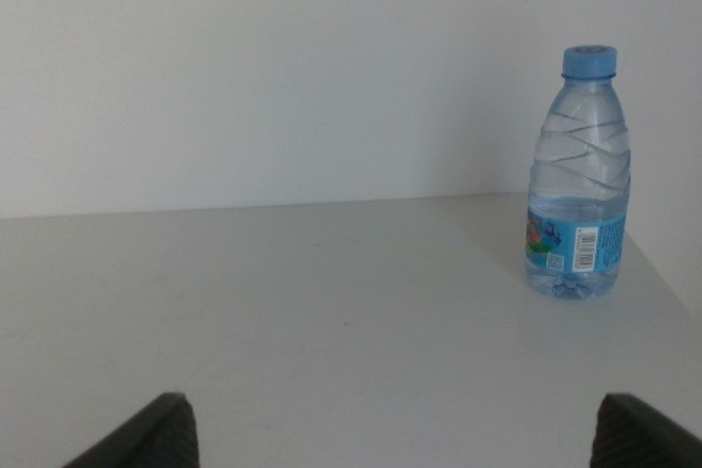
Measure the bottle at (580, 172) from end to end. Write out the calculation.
Physical size ≈ 16.7 cm
Edges: (569, 298), (592, 45)
Size in the image = √((592 - 569)² + (298 - 45)²) = 254 px
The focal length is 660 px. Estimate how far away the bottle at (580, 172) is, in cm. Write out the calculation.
Depth = focal length · physical size / size in the image = 660 · 16.7 / 254 = 43.4 cm
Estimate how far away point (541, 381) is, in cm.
39.4
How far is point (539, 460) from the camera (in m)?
0.339
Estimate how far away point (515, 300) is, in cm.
47.8
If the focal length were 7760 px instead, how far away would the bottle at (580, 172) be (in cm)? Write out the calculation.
Depth = focal length · physical size / size in the image = 7760 · 16.7 / 254 = 510.2 cm
